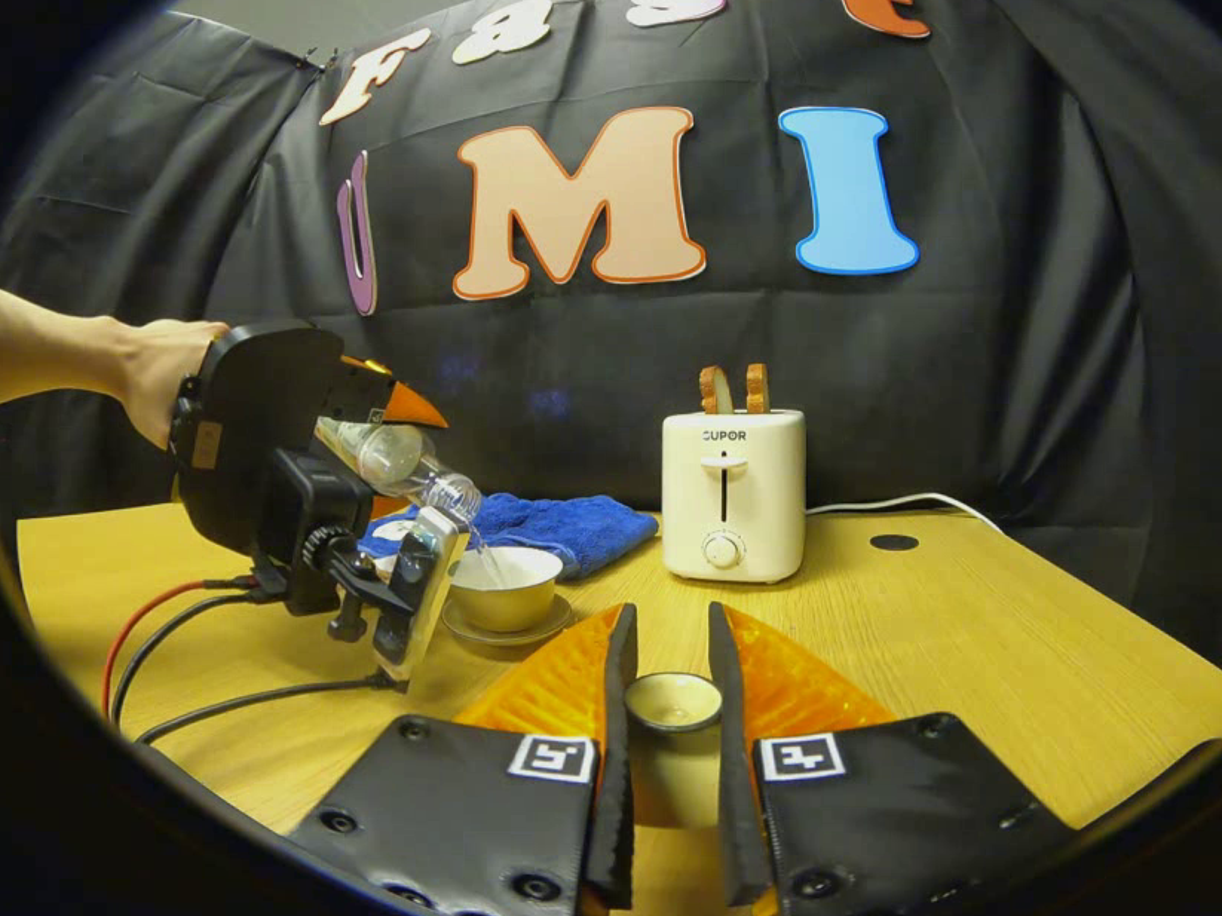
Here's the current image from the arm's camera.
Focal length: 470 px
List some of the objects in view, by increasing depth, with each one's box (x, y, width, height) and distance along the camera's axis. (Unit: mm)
white bowl: [624, 671, 99, 62]; 100 mm
white bowl: [450, 546, 113, 86]; 272 mm
white toaster: [661, 410, 145, 173]; 397 mm
blue towel: [361, 493, 295, 89]; 452 mm
blue letter: [778, 107, 141, 169]; 566 mm
orange letter: [453, 107, 252, 193]; 605 mm

